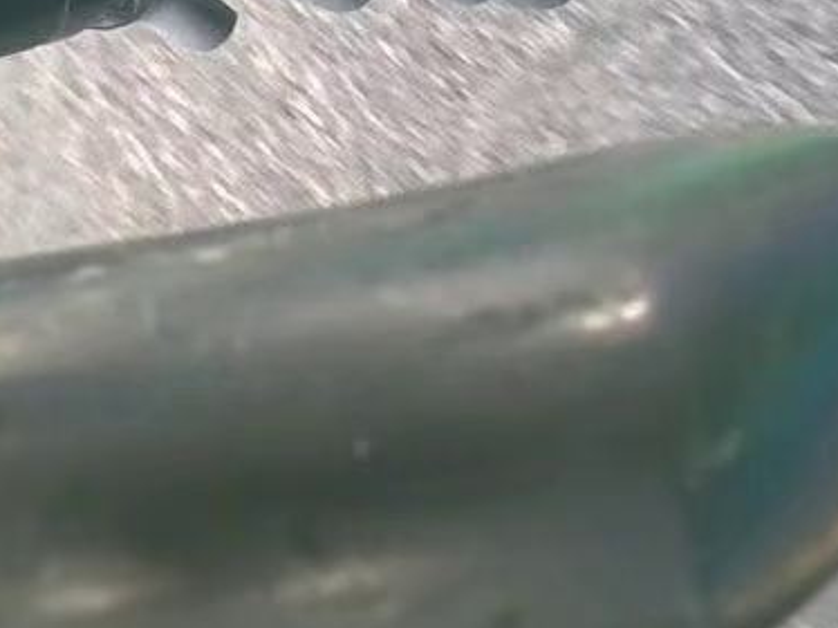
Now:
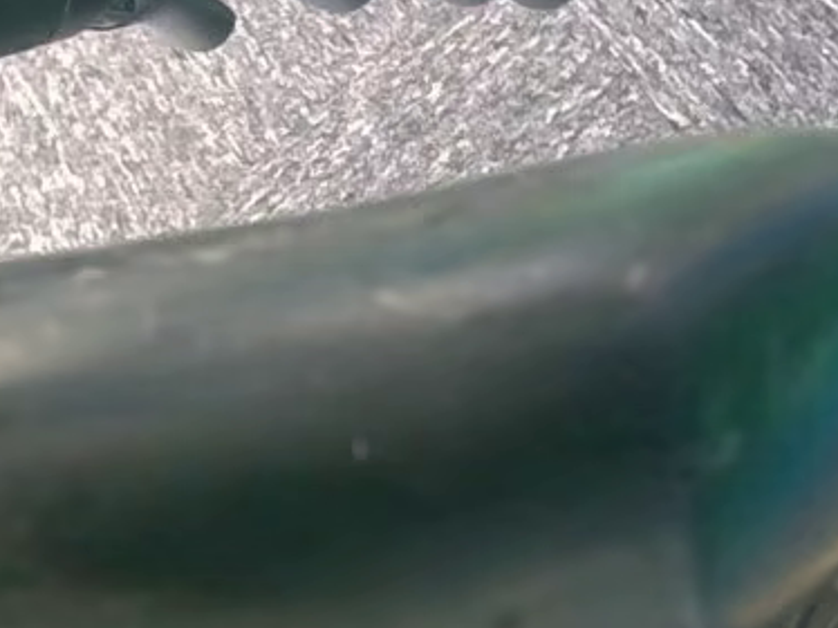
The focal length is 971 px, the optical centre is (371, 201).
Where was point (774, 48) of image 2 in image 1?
out of view
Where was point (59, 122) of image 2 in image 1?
[173, 185]
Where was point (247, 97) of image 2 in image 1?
[360, 157]
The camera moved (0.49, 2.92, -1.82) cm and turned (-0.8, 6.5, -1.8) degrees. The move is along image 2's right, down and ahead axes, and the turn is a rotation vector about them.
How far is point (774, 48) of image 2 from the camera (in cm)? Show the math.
Match in image 1: out of view, so can't triangulate
Depth ≈ 49.2 cm
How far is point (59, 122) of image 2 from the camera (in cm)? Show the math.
Match in image 1: (173, 185)
Lens distortion: small
Corrected for the turn = (173, 185) rotated by (0.8, -6.5, 1.8) degrees = (56, 163)
Disparity in y = 163 - 122 = 41 px
Pixels from centre = 163 - 201 = -38 px
Depth = (focal length * move down - pixels from centre * move ahead) / disparity = (971 * 2.92 - (-38) * (-1.82)) / 41 = (2835.32 - 69.16) / 41 = 2766.16 / 41 = 67.5 cm
